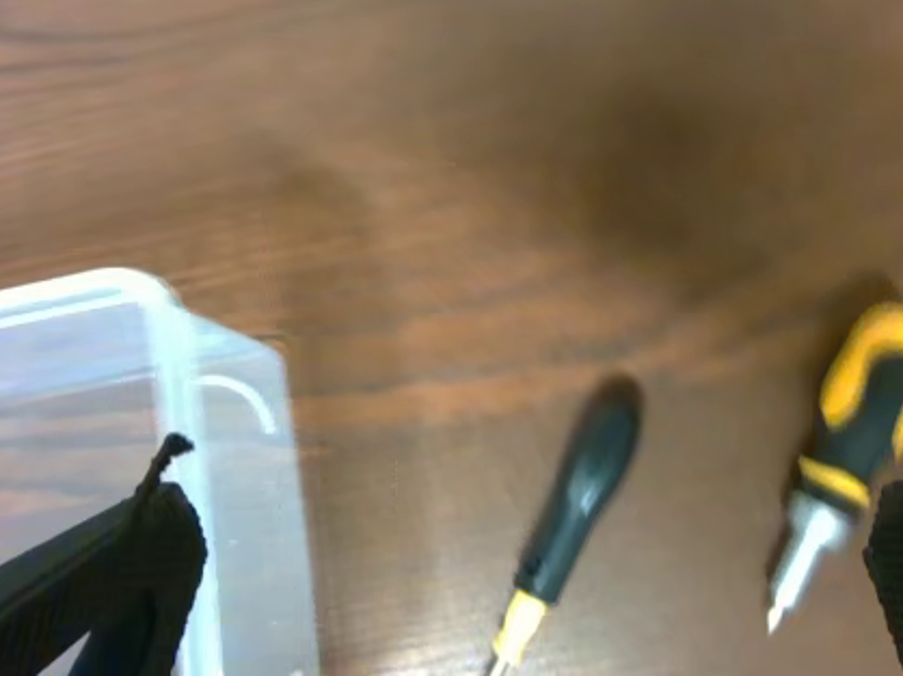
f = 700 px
### fingertips—the container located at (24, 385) distance, in centimeters?
28.8 cm from the fingertips.

